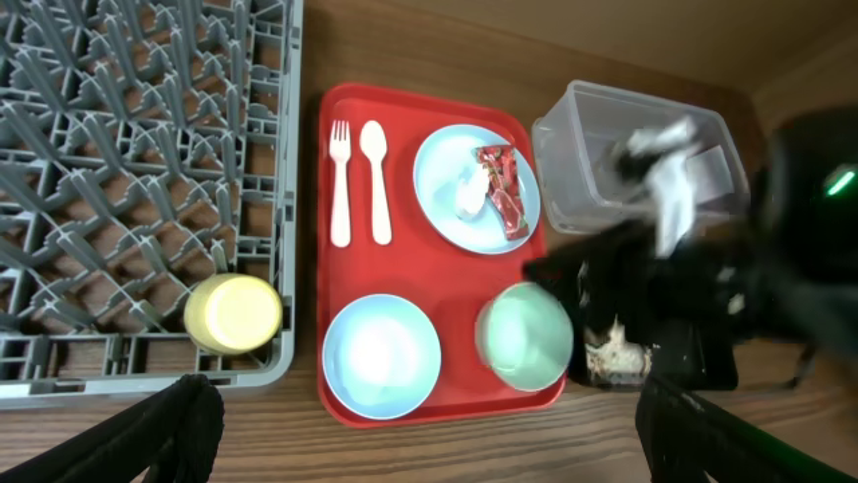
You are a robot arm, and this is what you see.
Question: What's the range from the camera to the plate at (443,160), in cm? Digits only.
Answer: 57.2

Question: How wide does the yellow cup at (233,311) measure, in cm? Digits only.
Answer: 7.3

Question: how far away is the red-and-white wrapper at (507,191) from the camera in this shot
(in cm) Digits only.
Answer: 58.4

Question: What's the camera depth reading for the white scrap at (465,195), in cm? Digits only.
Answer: 55.8

